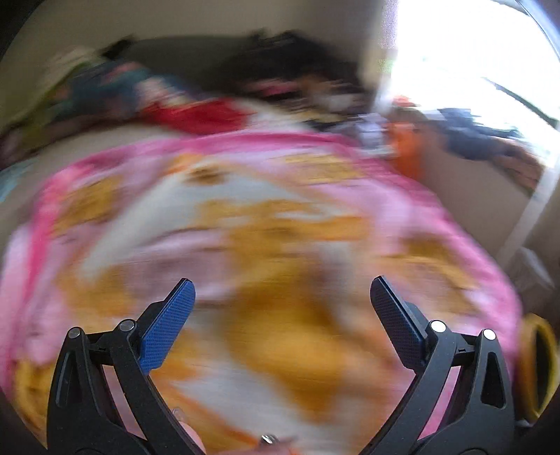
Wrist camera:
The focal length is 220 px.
From the camera's point of view, is the point at (362, 304) more than 0.35 metres away? (yes/no)
no
closest to cam between the point at (202, 79) and the point at (250, 180)?
the point at (250, 180)
Please tell me the depth of the point at (250, 67) as seen from the camera. In metres, please.
1.47 metres
Camera-wise, the point at (379, 88) or the point at (235, 94), which is closer?
the point at (379, 88)
Need depth of the point at (441, 168) from the camera. In metres, please.
1.26 metres
